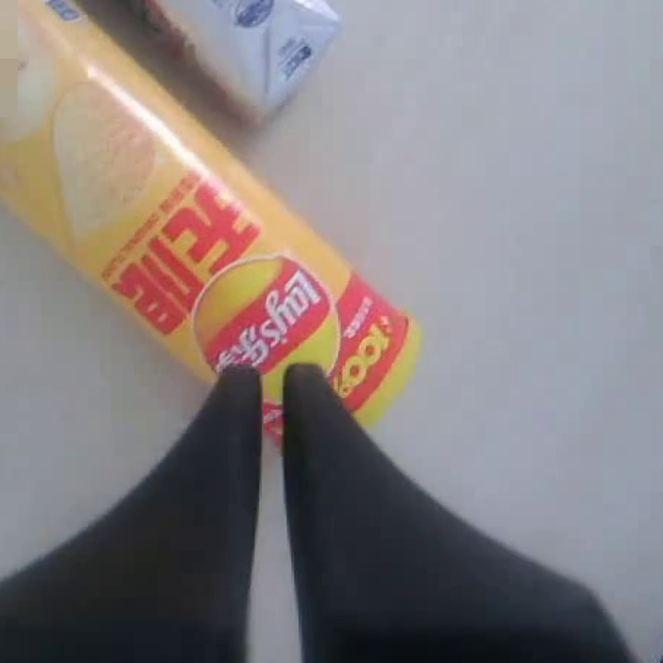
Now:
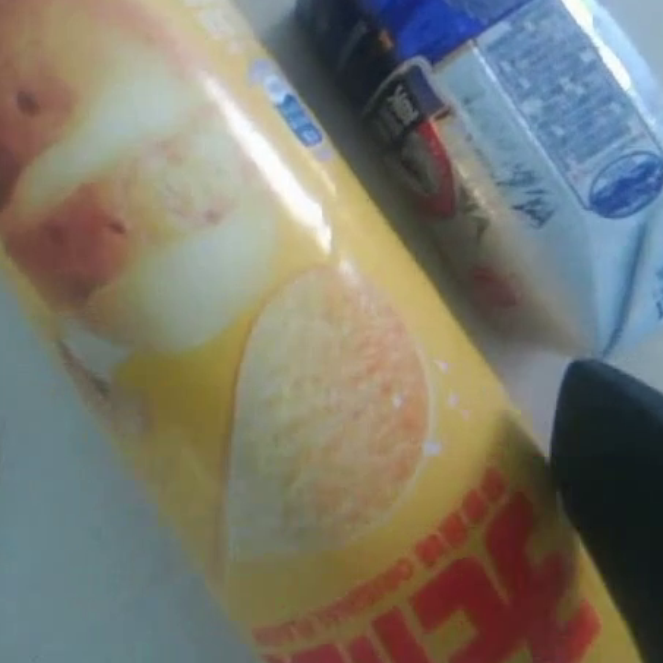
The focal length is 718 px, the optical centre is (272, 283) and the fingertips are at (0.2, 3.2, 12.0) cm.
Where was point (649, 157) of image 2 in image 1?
out of view
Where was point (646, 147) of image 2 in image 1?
out of view
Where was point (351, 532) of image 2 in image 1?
[128, 204]
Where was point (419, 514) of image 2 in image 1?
[158, 190]
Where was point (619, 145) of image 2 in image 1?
out of view
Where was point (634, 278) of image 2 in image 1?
[268, 60]
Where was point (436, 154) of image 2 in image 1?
[158, 13]
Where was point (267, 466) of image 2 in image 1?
[78, 183]
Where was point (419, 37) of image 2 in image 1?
out of view
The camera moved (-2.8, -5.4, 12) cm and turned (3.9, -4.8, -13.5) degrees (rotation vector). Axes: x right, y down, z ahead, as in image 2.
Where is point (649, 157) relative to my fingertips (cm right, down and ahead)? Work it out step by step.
In image 1: out of view, so can't triangulate
Depth ≈ 12.6 cm
Right of the camera = (x - centre x) * depth / focal length = (649 - 272) * 12.6 / 718 = 6.6 cm
Down from the camera = (y - centre y) * depth / focal length = (157 - 283) * 12.6 / 718 = -2.2 cm
From the fingertips = (right, down, depth) - fingertips = (6.6, -2.2, 12.6) - (0.2, 3.2, 12.0) = (6.4, -5.4, 0.6) cm
Is that point where the fingertips would close? no
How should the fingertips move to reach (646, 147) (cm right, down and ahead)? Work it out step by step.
In image 1: out of view, so can't triangulate
Depth ≈ 12.7 cm
Right of the camera = (x - centre x) * depth / focal length = (646 - 272) * 12.7 / 718 = 6.6 cm
Down from the camera = (y - centre y) * depth / focal length = (147 - 283) * 12.7 / 718 = -2.4 cm
From the fingertips = (right, down, depth) - fingertips = (6.6, -2.4, 12.7) - (0.2, 3.2, 12.0) = (6.4, -5.6, 0.7) cm
Is that point where the fingertips would close? no
